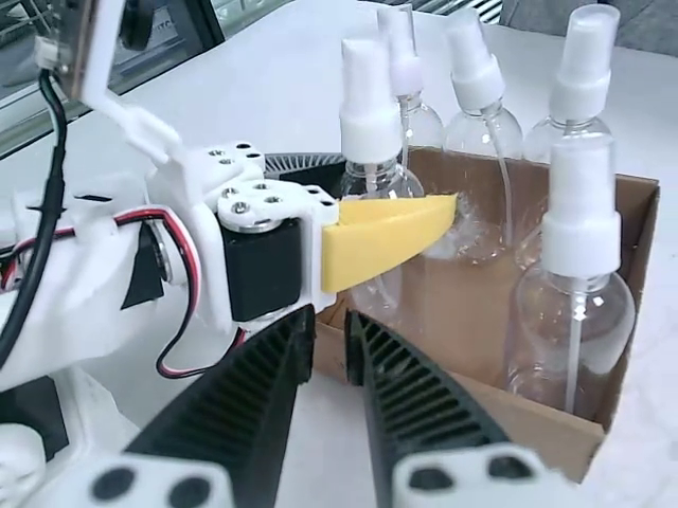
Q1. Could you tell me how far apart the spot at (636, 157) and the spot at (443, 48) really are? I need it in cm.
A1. approx 25.7 centimeters

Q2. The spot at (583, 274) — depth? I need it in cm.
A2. The spot at (583, 274) sits about 16.3 centimeters away.

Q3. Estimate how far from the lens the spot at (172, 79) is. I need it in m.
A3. About 0.641 meters.

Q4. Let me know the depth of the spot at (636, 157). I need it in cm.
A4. It's about 35.5 centimeters away.

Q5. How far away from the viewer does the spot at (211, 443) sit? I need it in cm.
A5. It's 8.6 centimeters away.

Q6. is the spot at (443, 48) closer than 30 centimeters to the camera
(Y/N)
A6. N.

